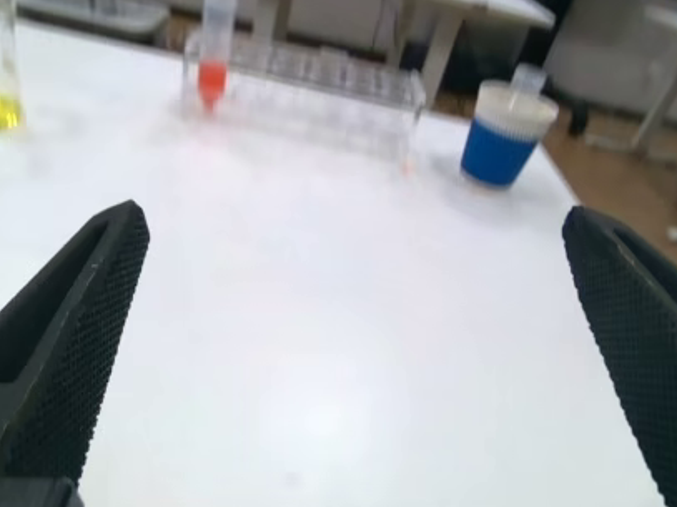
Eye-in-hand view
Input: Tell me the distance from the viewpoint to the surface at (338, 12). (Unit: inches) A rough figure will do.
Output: 131 inches
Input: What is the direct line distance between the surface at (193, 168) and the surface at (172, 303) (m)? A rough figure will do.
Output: 0.17 meters
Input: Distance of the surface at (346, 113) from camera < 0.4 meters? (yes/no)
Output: no
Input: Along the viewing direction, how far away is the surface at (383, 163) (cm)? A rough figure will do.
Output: 56 centimeters
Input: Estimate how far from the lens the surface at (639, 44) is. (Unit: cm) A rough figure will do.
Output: 332 centimeters
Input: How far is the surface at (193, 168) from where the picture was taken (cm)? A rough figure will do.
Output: 47 centimeters
